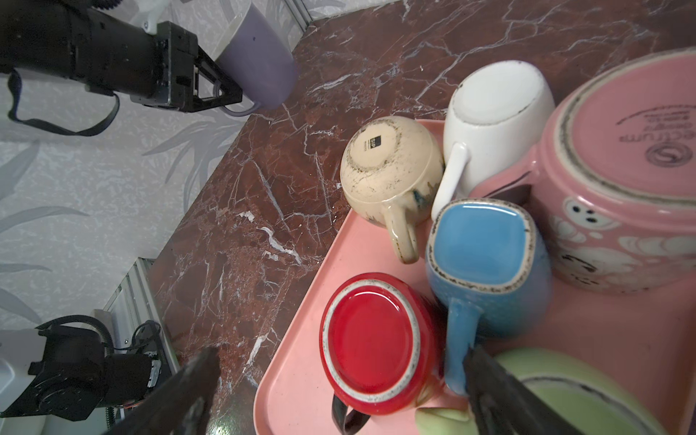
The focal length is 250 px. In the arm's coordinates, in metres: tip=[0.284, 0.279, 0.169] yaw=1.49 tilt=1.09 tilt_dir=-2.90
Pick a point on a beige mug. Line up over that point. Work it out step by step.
Beige mug: pixel (392, 164)
Where the gripper would land: (397, 363)
Gap right in the image ≈ 0.016 m, after correcting for the viewing angle (in raw pixels, the point is left of the landing spot)
Gap up in the image ≈ 0.137 m
Image right, in the arm's axes = (cos(yaw), sin(yaw)) = (cos(1.49), sin(1.49)) = (0.081, 0.997)
Image up, in the arm's axes = (-sin(yaw), cos(yaw)) = (-0.997, 0.081)
Move = gap right · image right + gap up · image up = 0.016 · (0.081, 0.997) + 0.137 · (-0.997, 0.081) = (-0.135, 0.027) m
Goal = tip + move = (0.284, 0.279) + (-0.135, 0.027) = (0.149, 0.306) m
Length of the move = √((-0.135)² + 0.027²) = 0.138 m
Lined up to begin with (within 0.02 m)? 0.138 ≥ 0.02, so no
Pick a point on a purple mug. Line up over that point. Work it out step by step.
Purple mug: pixel (255, 59)
Where the gripper would land: (397, 363)
Gap right in the image ≈ -0.110 m
Gap up in the image ≈ 0.295 m
Image right, in the arm's axes = (cos(yaw), sin(yaw)) = (cos(1.49), sin(1.49)) = (0.081, 0.997)
Image up, in the arm's axes = (-sin(yaw), cos(yaw)) = (-0.997, 0.081)
Move = gap right · image right + gap up · image up = -0.110 · (0.081, 0.997) + 0.295 · (-0.997, 0.081) = (-0.303, -0.086) m
Goal = tip + move = (0.284, 0.279) + (-0.303, -0.086) = (-0.019, 0.193) m
Length of the move = √((-0.303)² + (-0.086)²) = 0.315 m
Lined up to begin with (within 0.02 m)? 0.315 ≥ 0.02, so no
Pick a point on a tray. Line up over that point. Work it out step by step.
Tray: pixel (629, 334)
Where the gripper would land: (397, 363)
Gap right in the image ≈ 0.131 m
Gap up in the image ≈ 0.016 m
Image right, in the arm's axes = (cos(yaw), sin(yaw)) = (cos(1.49), sin(1.49)) = (0.081, 0.997)
Image up, in the arm's axes = (-sin(yaw), cos(yaw)) = (-0.997, 0.081)
Move = gap right · image right + gap up · image up = 0.131 · (0.081, 0.997) + 0.016 · (-0.997, 0.081) = (-0.005, 0.132) m
Goal = tip + move = (0.284, 0.279) + (-0.005, 0.132) = (0.279, 0.411) m
Length of the move = √((-0.005)² + 0.132²) = 0.132 m
Lined up to begin with (within 0.02 m)? 0.132 ≥ 0.02, so no
